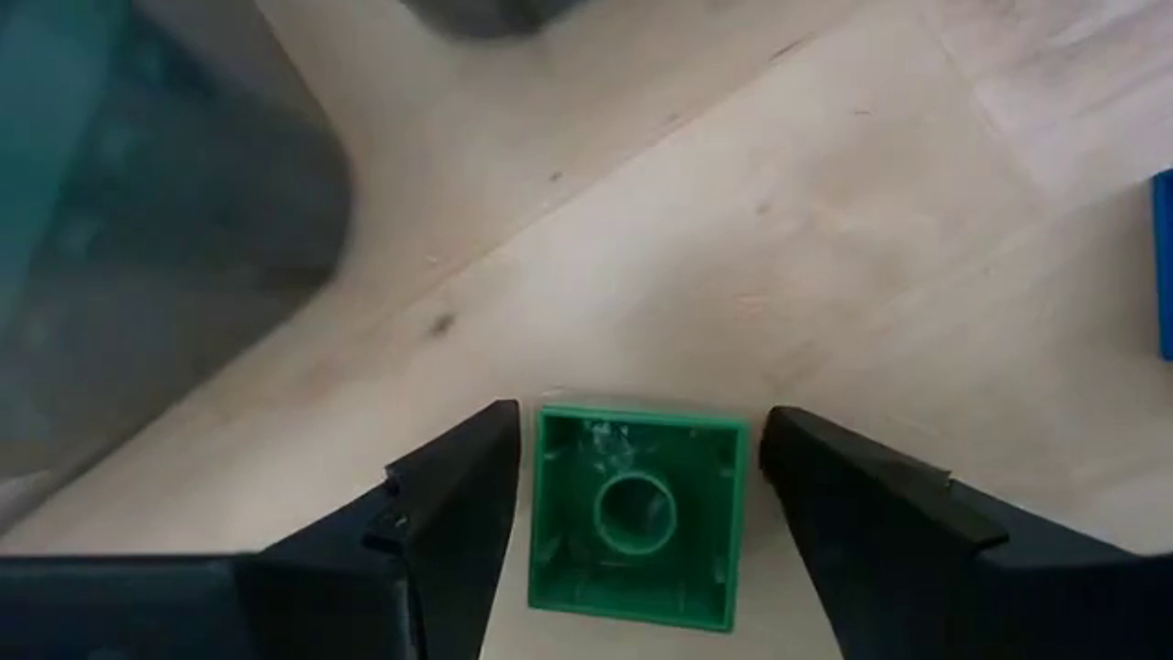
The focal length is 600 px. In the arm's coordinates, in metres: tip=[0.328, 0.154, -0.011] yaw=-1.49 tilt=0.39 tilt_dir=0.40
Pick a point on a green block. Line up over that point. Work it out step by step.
Green block: pixel (636, 470)
Spot straight below the gripper: (646, 439)
Gap right in the picture ≈ 0.000 m
Gap up in the picture ≈ -0.004 m
Picture right, in the arm's axes = (cos(yaw), sin(yaw)) = (cos(-1.49), sin(-1.49)) = (0.081, -0.997)
Picture up, in the arm's axes = (-sin(yaw), cos(yaw)) = (0.997, 0.081)
Move = gap right × picture right + gap up × picture up = 0.000 × (0.081, -0.997) + (-0.004) × (0.997, 0.081) = (-0.004, 0.000) m
Goal = tip + move = (0.328, 0.154) + (-0.004, 0.000) = (0.324, 0.154) m
Distance to move = √((-0.004)² + 0.000²) = 0.004 m
Lined up already (within 0.02 m)? 0.004 < 0.02, so yes
